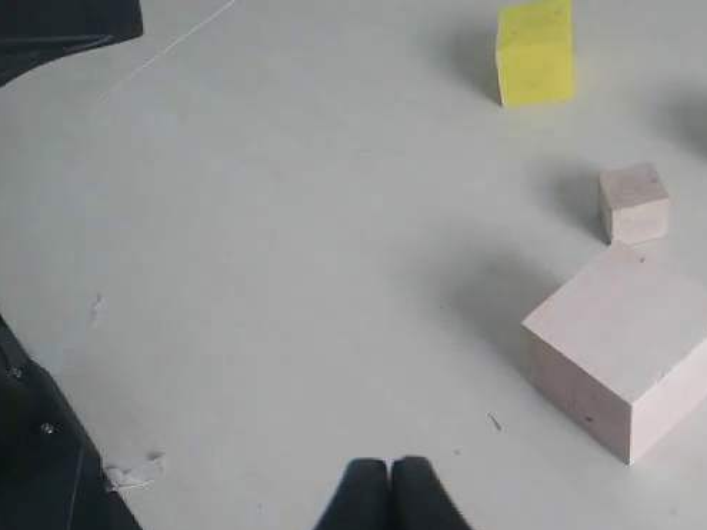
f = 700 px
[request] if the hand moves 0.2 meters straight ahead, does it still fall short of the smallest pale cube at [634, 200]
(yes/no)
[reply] Yes
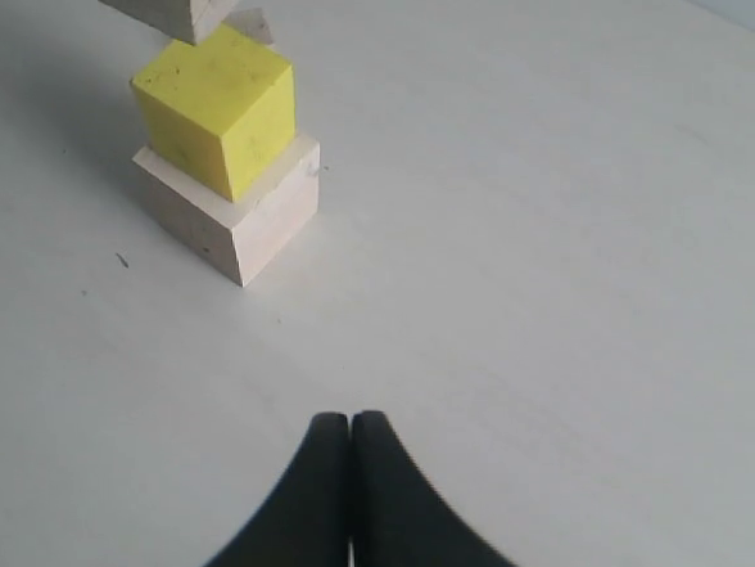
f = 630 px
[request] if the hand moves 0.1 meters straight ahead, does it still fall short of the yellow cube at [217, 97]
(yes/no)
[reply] Yes
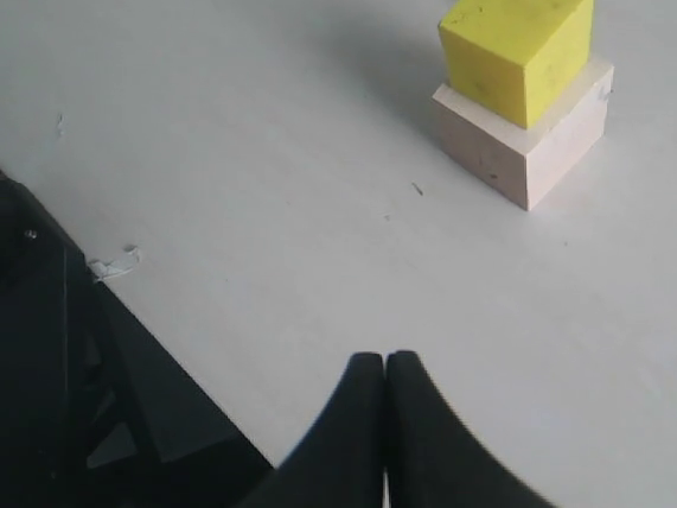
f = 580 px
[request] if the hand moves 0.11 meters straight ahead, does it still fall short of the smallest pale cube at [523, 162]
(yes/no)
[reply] Yes
